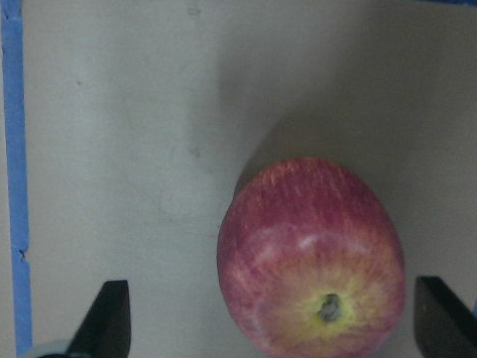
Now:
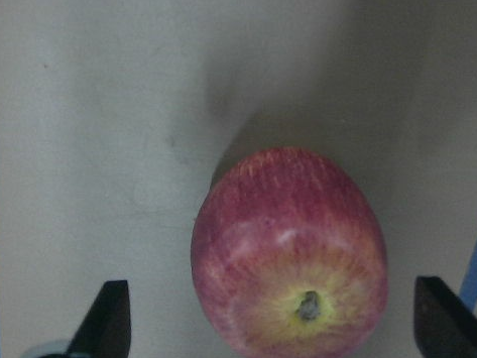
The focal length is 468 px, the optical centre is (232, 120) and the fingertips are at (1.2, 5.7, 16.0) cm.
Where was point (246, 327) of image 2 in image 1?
[270, 327]
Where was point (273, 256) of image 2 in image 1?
[295, 261]
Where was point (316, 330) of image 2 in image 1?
[337, 331]
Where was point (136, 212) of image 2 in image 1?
[163, 219]
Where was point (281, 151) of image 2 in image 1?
[301, 162]
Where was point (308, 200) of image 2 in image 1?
[327, 207]
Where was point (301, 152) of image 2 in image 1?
[320, 162]
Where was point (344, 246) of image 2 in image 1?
[363, 251]
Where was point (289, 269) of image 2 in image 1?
[311, 273]
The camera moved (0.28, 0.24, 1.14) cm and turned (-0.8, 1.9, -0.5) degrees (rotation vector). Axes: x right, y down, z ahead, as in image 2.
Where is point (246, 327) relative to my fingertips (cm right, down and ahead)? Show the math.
Same point in image 1: (270, 327)
Lens distortion: small
Corrected for the turn = (270, 327) rotated by (0.8, -1.9, 0.5) degrees = (252, 319)
Parallax in y = 319 - 327 = -8 px, too small to triangulate
Depth by eye ~ 16.1 cm
Right of the camera = (x - centre x) * depth / focal length = (246 - 232) * 16.1 / 468 = 0.5 cm
Down from the camera = (y - centre y) * depth / focal length = (327 - 120) * 16.1 / 468 = 7.1 cm
Offset = (right, down, depth) - fingertips = (0.5, 7.1, 16.1) - (1.2, 5.7, 16.0) = (-0.7, 1.4, 0.1) cm
Between the fingers? maybe
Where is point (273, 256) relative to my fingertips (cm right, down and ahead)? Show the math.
Same point in image 1: (295, 261)
Lens distortion: small
Corrected for the turn = (295, 261) rotated by (0.8, -1.9, 0.5) degrees = (278, 254)
Parallax in x = 278 - 273 = 5 px, too small to triangulate
Depth by eye ~ 15.3 cm
Right of the camera = (x - centre x) * depth / focal length = (273 - 232) * 15.3 / 468 = 1.3 cm
Down from the camera = (y - centre y) * depth / focal length = (256 - 120) * 15.3 / 468 = 4.4 cm
Offset = (right, down, depth) - fingertips = (1.3, 4.4, 15.3) - (1.2, 5.7, 16.0) = (0.1, -1.3, -0.7) cm
Between the fingers? maybe
